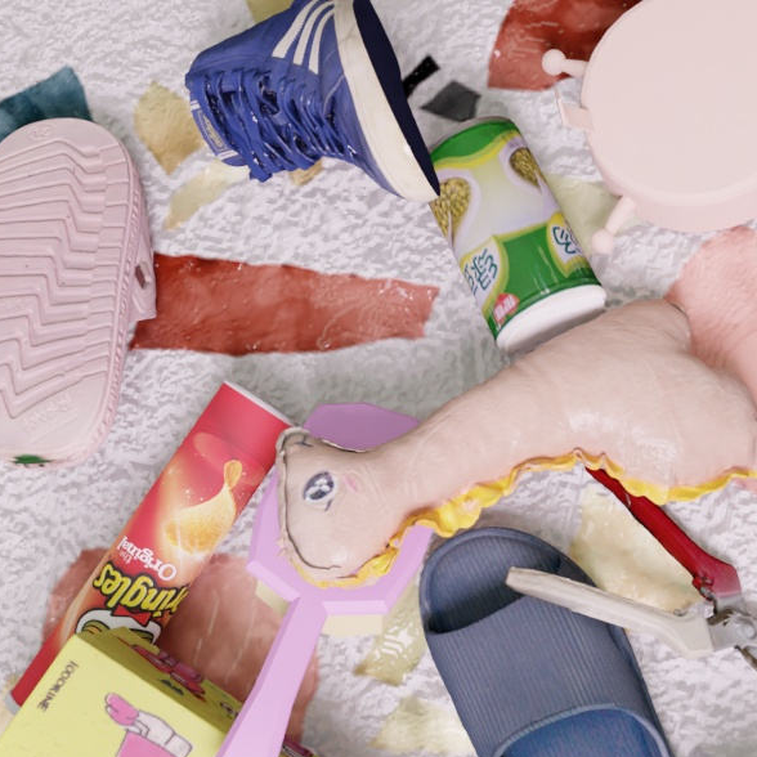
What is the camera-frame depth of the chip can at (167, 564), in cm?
66.8
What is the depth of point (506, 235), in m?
0.634
